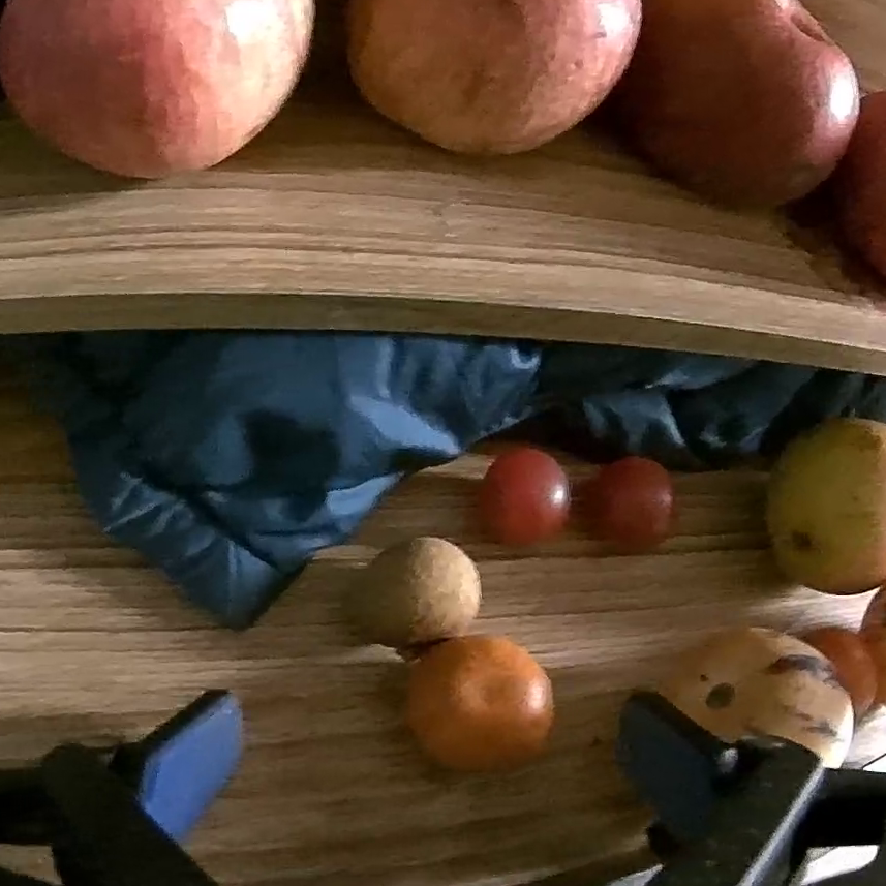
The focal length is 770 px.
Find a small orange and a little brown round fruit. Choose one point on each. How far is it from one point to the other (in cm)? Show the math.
Small orange: at (480, 703), depth ≈ 15.9 cm
Little brown round fruit: at (416, 592), depth ≈ 16.9 cm
Offset in the image plane ≈ 2.6 cm
Depth offset = 16.9 - 15.9 = 1.0 cm
Distance = sqrt(offset in the image plane^2 + depth offset^2) = sqrt(2.6^2 + 1.0^2) = 2.8 cm
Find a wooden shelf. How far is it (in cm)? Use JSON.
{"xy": [323, 246], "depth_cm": 14.7}
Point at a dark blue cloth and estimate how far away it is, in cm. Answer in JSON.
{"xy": [261, 463], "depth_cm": 16.7}
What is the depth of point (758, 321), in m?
0.171
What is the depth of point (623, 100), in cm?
17.0
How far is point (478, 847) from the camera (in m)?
0.168
